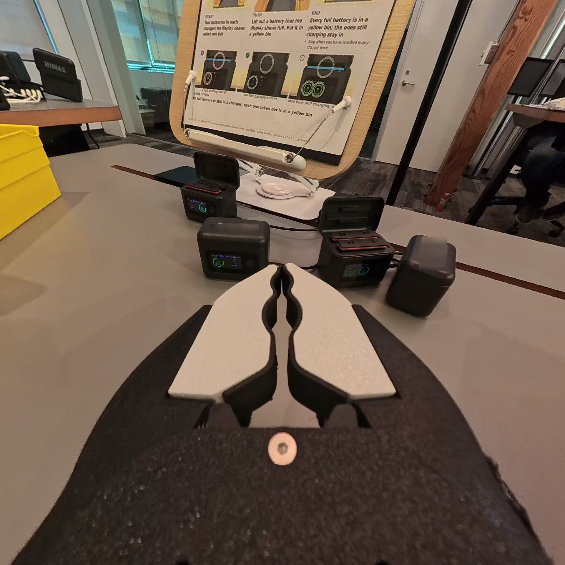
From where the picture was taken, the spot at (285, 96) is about 31.4 centimetres away.
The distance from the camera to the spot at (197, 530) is 3.9 centimetres.
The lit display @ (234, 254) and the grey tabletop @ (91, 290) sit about 15.7 centimetres from each other.
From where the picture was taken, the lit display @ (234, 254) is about 25.4 centimetres away.
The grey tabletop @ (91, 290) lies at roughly 25.3 centimetres from the camera.
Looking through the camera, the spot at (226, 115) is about 35.5 centimetres away.
